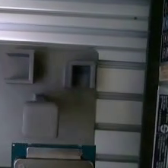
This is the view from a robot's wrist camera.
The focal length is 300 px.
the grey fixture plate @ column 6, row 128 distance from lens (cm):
36
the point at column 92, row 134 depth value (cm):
38
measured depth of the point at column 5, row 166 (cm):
36
